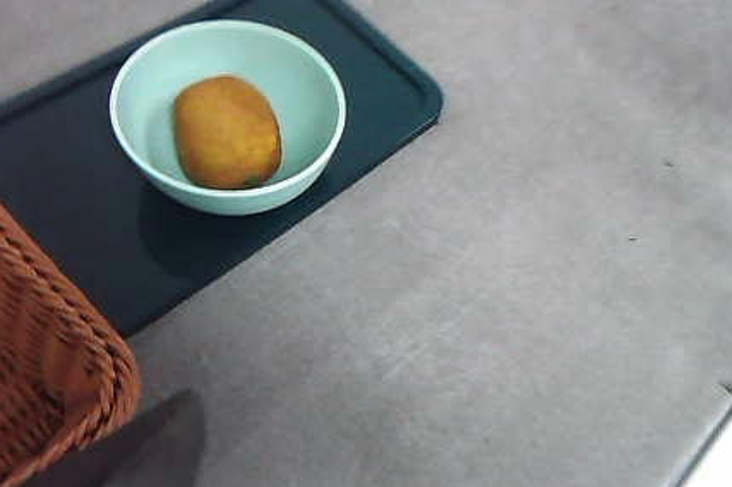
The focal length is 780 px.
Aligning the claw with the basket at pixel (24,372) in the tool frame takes 8.5 inches to the left and 5.0 inches down.
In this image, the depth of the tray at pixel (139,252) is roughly 16.8 inches.
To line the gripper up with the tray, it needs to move 7.3 inches to the left.
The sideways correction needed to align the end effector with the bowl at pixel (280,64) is 4.7 inches to the left.
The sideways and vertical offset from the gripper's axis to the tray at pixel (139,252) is 7.3 inches to the left and 3.8 inches down.
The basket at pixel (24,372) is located 13.1 inches from the end effector's fingertips.
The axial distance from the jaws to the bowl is 14.4 inches.
